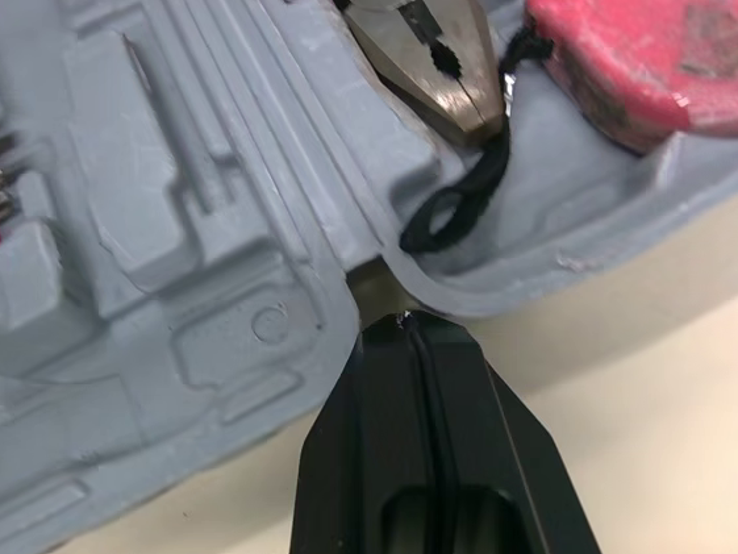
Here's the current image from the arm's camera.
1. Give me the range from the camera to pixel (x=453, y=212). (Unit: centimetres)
10.2 centimetres
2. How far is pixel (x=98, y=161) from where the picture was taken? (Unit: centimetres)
11.0 centimetres
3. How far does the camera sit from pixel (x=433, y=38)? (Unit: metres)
0.110 metres
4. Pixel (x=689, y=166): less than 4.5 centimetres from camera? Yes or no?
No
